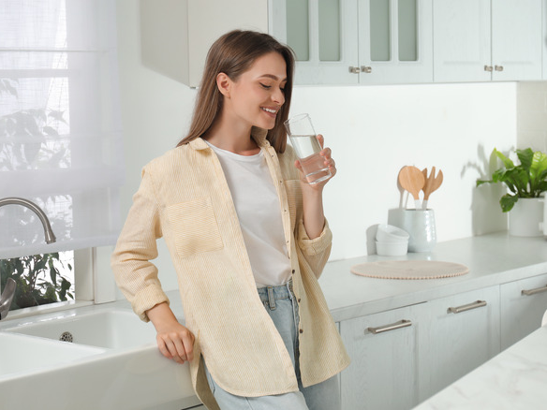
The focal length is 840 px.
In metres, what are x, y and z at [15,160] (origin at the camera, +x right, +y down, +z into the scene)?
(-0.68, -0.12, 2.24)

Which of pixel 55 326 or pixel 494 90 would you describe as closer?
pixel 55 326

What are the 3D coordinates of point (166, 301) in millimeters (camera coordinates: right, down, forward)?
(-226, 204, 1771)

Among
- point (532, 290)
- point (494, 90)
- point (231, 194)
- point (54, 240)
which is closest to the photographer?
point (231, 194)

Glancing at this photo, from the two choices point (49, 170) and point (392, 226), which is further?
point (392, 226)

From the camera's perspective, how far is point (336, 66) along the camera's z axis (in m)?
2.65

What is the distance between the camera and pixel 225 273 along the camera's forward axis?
170cm

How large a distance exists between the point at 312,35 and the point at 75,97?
75 cm

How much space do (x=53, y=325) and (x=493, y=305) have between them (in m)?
1.50

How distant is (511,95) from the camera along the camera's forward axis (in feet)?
13.0

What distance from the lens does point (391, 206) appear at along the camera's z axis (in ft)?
11.2

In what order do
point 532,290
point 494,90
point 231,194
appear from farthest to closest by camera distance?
point 494,90, point 532,290, point 231,194

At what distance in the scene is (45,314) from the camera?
2.42 m

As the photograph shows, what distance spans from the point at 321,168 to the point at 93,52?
96cm

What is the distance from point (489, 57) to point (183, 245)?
1.96 meters

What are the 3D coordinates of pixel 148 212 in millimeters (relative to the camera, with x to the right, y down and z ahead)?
(-260, 15, 1749)

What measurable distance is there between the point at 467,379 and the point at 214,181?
748mm

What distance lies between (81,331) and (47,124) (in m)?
0.57

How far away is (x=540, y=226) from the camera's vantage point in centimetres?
375

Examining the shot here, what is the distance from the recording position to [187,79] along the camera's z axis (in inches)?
103

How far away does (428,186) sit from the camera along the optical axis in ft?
11.3

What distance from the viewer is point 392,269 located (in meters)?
2.94

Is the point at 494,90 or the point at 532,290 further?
the point at 494,90
